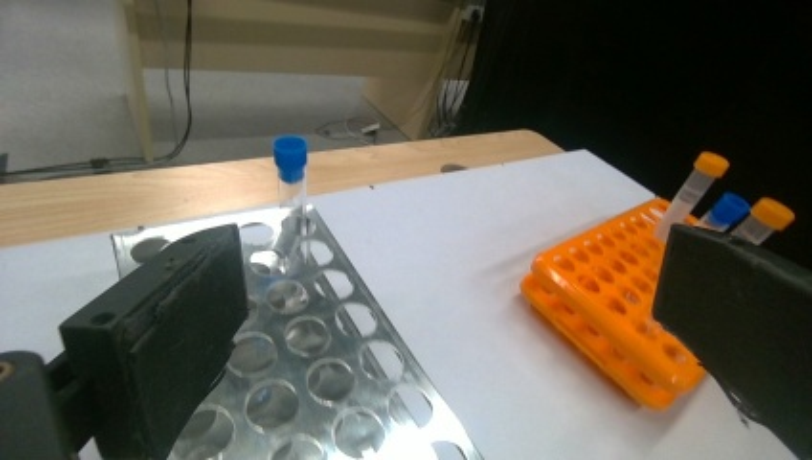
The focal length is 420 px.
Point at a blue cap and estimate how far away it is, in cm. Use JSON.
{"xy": [288, 144], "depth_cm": 20.2}
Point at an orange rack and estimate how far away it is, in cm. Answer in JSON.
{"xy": [590, 280], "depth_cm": 30.7}
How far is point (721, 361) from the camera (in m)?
0.08
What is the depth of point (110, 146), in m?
1.49
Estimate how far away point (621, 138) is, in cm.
122.0
